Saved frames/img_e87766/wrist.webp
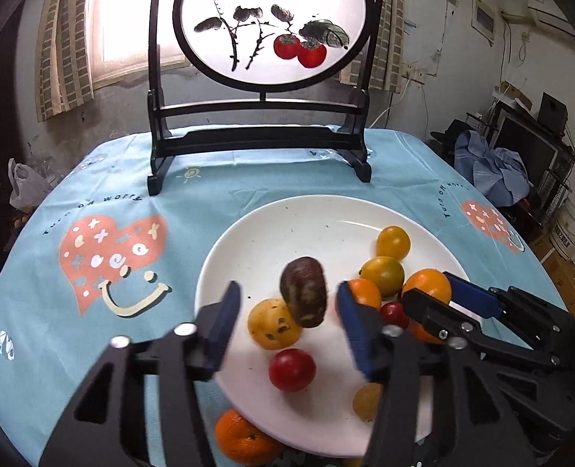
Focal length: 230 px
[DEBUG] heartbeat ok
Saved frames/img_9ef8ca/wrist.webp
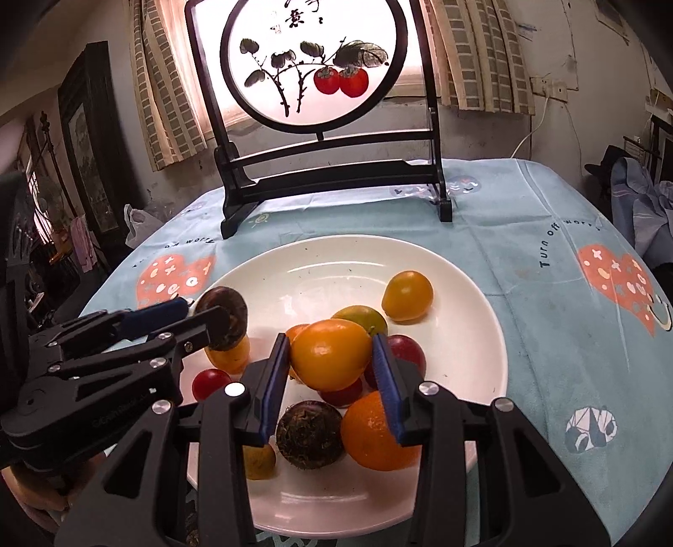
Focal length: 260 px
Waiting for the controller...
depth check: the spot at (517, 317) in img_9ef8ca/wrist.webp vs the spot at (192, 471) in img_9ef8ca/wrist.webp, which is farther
the spot at (517, 317) in img_9ef8ca/wrist.webp
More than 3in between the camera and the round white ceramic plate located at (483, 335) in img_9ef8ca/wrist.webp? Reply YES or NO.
YES
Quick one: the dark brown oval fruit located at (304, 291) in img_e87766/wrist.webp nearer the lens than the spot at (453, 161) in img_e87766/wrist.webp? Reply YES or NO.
YES
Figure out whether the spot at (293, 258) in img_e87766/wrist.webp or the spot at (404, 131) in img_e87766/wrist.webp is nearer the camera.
the spot at (293, 258) in img_e87766/wrist.webp
